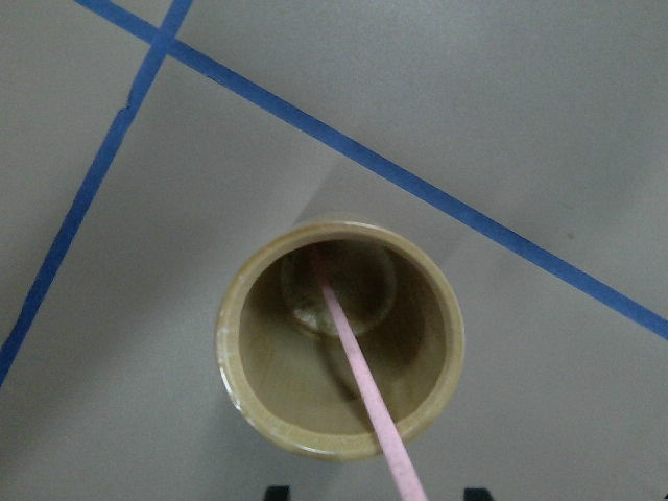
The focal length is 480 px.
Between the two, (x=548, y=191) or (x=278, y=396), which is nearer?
(x=278, y=396)

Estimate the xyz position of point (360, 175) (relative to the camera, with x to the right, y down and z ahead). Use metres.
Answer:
(0.015, -0.043, 0.281)

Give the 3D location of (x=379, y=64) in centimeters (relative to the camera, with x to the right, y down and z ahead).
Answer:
(2.5, -10.5, 27.3)

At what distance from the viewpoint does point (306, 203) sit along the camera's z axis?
283mm

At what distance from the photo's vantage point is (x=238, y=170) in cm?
28.2

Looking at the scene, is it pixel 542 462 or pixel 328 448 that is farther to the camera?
pixel 542 462

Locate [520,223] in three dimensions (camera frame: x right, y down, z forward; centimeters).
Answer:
(10.8, -1.5, 28.2)

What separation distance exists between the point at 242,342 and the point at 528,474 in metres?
0.23

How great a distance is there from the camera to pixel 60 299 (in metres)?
0.29

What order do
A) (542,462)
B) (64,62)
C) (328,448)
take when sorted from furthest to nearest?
(542,462) > (64,62) > (328,448)

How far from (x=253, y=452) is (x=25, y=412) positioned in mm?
144

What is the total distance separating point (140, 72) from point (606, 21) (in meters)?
0.26

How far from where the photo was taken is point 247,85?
0.904ft

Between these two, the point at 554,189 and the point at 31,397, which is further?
the point at 31,397

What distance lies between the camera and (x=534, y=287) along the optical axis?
0.937 feet

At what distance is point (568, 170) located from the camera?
278 mm

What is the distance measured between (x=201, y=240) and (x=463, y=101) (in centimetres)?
17.2

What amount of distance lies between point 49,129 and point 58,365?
0.467 ft

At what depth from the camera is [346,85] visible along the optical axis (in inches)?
10.82

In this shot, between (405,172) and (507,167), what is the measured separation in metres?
0.06

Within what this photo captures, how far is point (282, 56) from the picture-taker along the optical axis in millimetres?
274

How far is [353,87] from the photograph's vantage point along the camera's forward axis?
275 mm

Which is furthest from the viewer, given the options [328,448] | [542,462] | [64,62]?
[542,462]
